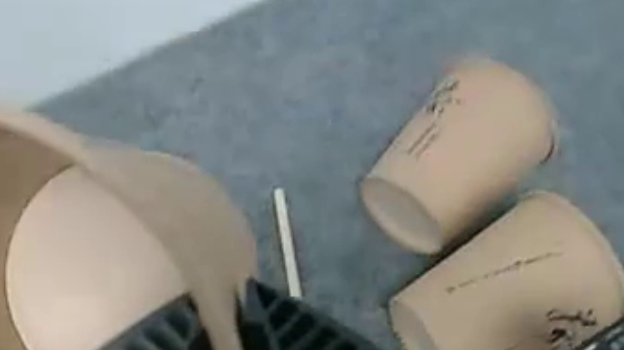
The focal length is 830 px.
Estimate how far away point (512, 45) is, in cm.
48.4
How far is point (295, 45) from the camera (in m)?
0.485
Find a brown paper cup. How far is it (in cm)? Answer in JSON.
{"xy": [483, 131], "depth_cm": 39.5}
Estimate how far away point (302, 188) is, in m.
0.427
